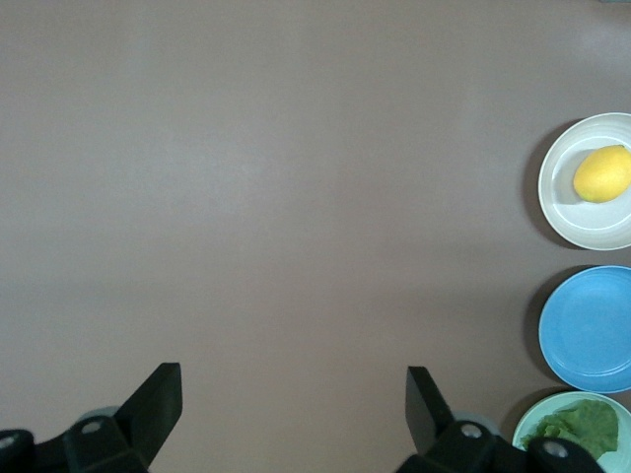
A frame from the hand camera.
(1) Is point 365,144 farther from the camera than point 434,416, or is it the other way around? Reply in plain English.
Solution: Point 365,144 lies farther out.
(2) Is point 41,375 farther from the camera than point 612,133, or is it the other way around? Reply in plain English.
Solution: Point 41,375 lies farther out.
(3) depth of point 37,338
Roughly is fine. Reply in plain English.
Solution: It's about 642 mm away.
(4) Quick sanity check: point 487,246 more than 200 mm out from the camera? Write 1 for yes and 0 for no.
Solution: 1
